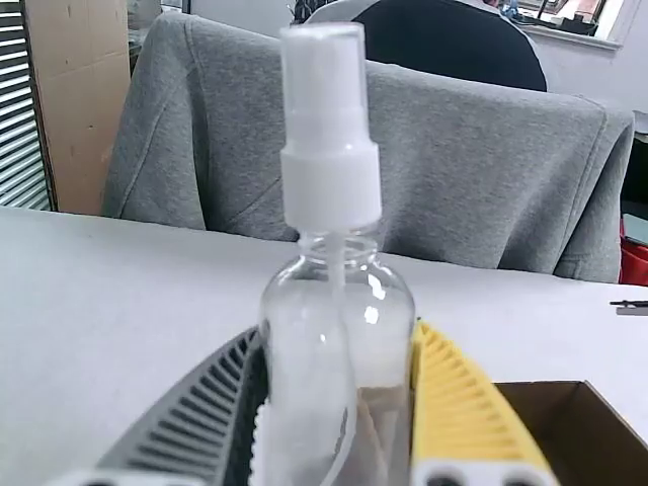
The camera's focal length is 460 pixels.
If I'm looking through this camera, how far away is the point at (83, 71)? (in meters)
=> The depth is 0.875 m.
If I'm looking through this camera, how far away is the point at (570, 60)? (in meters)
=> The depth is 1.774 m.
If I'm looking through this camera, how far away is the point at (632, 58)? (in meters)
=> The depth is 1.726 m.
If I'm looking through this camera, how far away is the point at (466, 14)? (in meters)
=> The depth is 0.632 m.
